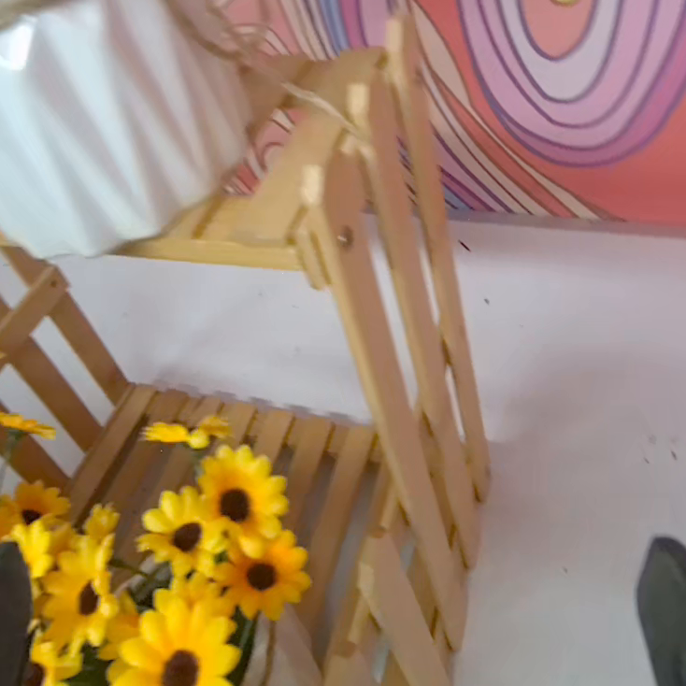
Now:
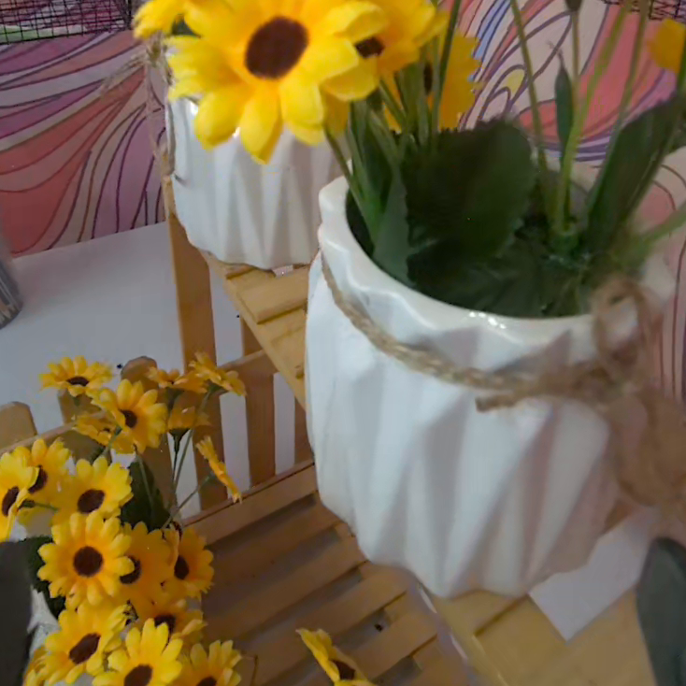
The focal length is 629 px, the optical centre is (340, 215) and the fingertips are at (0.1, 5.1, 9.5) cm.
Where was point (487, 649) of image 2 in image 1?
[207, 239]
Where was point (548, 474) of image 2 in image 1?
[138, 48]
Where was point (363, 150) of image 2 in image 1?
out of view
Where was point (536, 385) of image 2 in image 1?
out of view
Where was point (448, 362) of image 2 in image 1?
out of view
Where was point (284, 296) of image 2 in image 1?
out of view
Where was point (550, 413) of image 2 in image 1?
[104, 0]
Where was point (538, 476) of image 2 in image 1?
[132, 54]
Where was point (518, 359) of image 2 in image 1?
out of view
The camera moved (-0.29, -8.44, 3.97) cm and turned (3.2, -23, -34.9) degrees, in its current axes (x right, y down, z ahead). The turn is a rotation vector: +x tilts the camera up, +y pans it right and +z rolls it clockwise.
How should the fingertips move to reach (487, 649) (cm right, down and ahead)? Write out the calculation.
In image 1: (207, 239)
Lens distortion: small
Corrected for the turn = (207, 239) rotated by (-3.2, 23, 34.9) degrees = (447, 268)
Disparity in y = 268 - 649 = -381 px
Pixels from centre = 268 - 215 = 53 px
Depth = (focal length · move down - pixels from centre · move ahead) / disparity = (629 · (-8.44) - 53 · 3.97) / (-381) = (-5308.76 - 210.41) / (-381) = -5519.17 / (-381) = 14.5 cm
Right of the camera ≈ 3.4 cm
Down from the camera ≈ 9.4 cm
From the fingertips = (right, down, depth) - fingertips = (3.4, 9.4, 14.5) - (0.1, 5.1, 9.5) = (3.3, 4.3, 5.0) cm
Between the fingers? no
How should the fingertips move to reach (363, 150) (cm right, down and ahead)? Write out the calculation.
In image 1: out of view, so can't triangulate
Depth ≈ 14.5 cm
Right of the camera = (x - centre x) · depth / focal length = (363 - 340) · 14.5 / 629 = 0.5 cm
Down from the camera = (y - centre y) · depth / focal length = (150 - 215) · 14.5 / 629 = -1.5 cm
From the fingertips = (right, down, depth) - fingertips = (0.5, -1.5, 14.5) - (0.1, 5.1, 9.5) = (0.4, -6.6, 5.0) cm
Between the fingers? no
